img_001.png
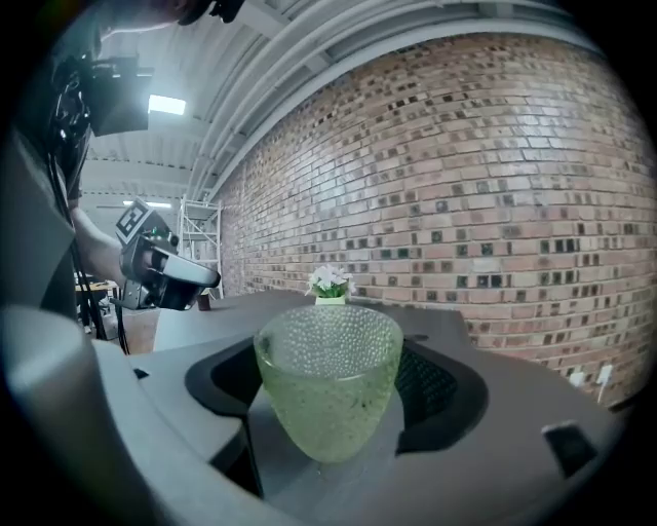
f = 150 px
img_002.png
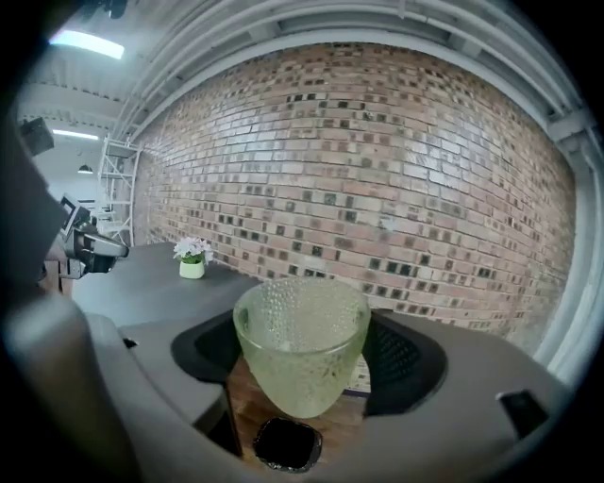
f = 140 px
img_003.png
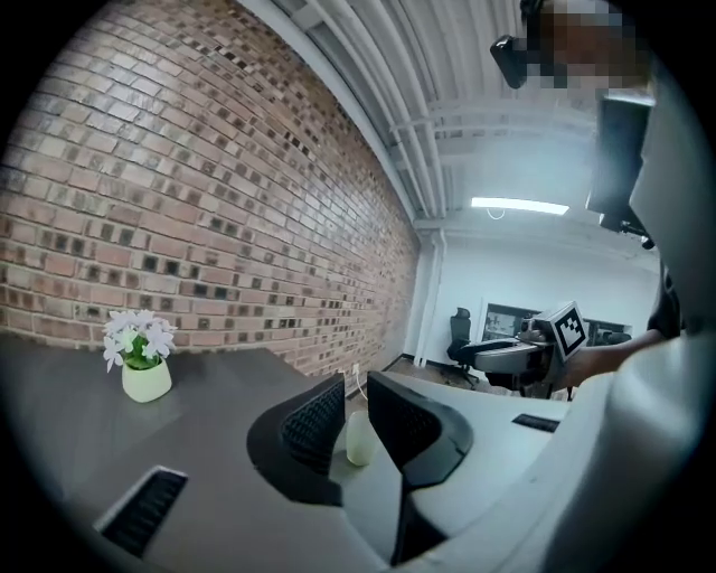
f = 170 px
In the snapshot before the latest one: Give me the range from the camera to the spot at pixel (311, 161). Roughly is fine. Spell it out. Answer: six hundred eight millimetres
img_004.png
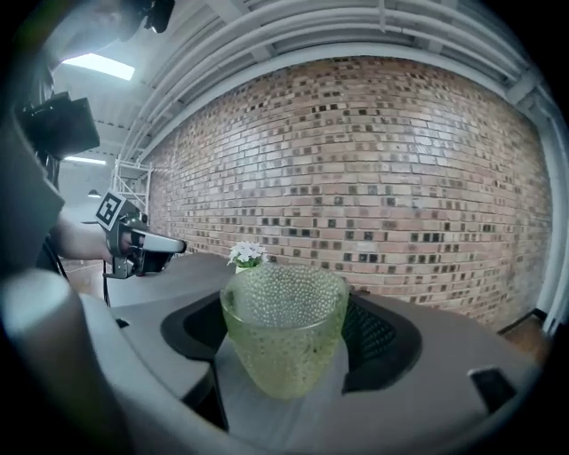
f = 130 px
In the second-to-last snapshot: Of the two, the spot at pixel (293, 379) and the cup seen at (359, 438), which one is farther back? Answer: the spot at pixel (293, 379)
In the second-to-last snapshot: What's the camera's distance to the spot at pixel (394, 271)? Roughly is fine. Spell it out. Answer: two thousand ninety-nine millimetres
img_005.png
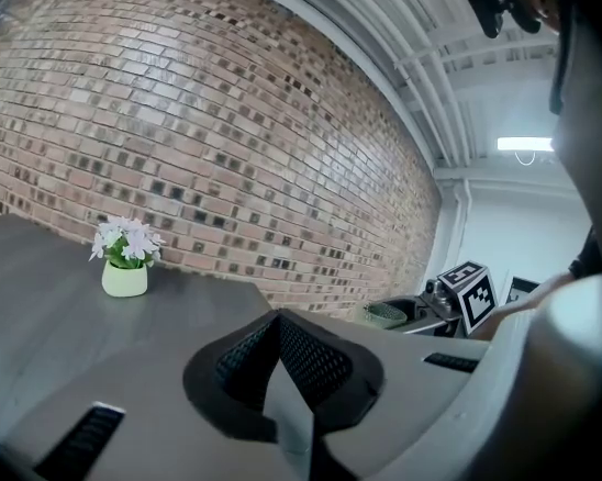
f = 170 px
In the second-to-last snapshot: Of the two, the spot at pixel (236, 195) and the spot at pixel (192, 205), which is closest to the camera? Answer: the spot at pixel (236, 195)
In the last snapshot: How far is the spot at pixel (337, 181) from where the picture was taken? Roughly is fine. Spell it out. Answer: nine hundred twenty-six millimetres
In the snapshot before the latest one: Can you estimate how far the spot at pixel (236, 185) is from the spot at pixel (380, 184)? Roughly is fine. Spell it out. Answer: nine hundred eight millimetres
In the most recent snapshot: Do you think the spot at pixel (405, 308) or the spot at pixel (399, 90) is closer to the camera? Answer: the spot at pixel (405, 308)
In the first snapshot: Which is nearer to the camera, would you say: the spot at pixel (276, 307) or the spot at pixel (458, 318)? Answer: the spot at pixel (458, 318)
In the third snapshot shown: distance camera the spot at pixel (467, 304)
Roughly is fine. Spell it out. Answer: two thousand six hundred thirty-six millimetres
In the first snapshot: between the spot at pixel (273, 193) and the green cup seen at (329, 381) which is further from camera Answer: the spot at pixel (273, 193)
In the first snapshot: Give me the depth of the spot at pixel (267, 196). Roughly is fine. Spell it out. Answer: one thousand two hundred eighty-nine millimetres
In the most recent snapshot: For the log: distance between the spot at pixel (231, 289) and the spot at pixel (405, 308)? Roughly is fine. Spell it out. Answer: five hundred eighty-six millimetres
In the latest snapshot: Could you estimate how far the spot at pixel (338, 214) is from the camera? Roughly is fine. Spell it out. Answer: nine hundred eighty-nine millimetres
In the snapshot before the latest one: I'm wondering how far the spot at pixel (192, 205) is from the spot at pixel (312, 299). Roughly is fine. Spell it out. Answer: one thousand four hundred thirteen millimetres
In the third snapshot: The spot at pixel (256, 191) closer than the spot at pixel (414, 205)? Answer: yes
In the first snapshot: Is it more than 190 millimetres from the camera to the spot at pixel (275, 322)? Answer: no
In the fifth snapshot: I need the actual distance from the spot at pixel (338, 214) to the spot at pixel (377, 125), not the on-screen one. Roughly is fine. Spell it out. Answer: seven hundred ninety-nine millimetres
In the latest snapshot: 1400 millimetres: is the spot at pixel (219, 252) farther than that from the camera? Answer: no
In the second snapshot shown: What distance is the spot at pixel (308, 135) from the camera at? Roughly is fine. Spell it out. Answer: five hundred ninety-six millimetres
